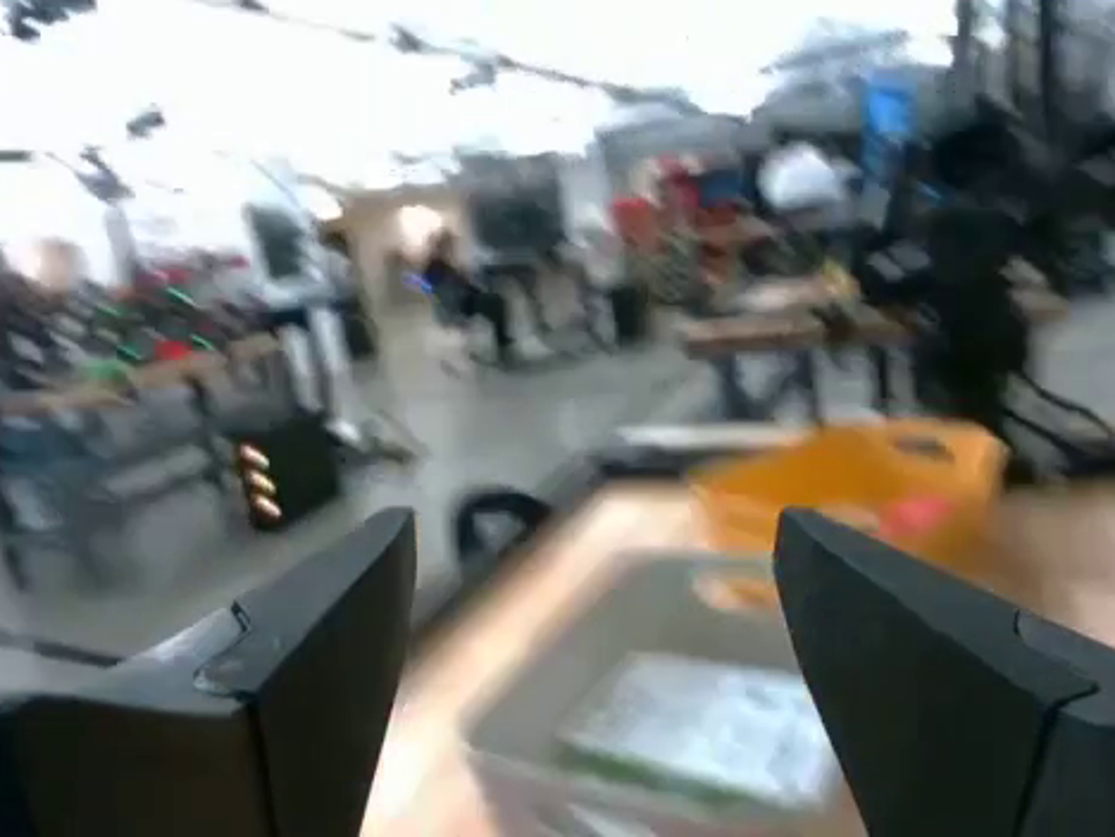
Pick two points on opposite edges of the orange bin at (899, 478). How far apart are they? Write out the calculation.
Real size ≈ 21.4 cm
Edge pixels: (694, 475), (994, 498)
Apparent size = √((994 − 694)² + (498 − 475)²) = 301 px
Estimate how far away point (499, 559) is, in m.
0.687
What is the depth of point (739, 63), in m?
4.334
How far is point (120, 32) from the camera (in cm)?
376.4
